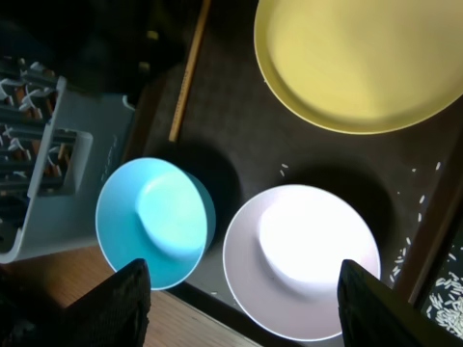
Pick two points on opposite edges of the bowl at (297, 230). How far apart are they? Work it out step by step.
Physical span: about 12.1 cm
Edge pixels: (255, 321), (339, 198)
Span in the image = sqrt((339 - 255)^2 + (321 - 198)^2) = 149 px
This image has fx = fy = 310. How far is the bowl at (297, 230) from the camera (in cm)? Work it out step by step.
Distance = focal length * physical span / span in the image = 310 * 12.1 / 149 = 25.2 cm
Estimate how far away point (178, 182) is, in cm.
31.9
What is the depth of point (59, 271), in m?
0.382
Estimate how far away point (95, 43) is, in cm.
16.8
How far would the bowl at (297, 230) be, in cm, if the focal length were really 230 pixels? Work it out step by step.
Distance = focal length * physical span / span in the image = 230 * 12.1 / 149 = 18.7 cm
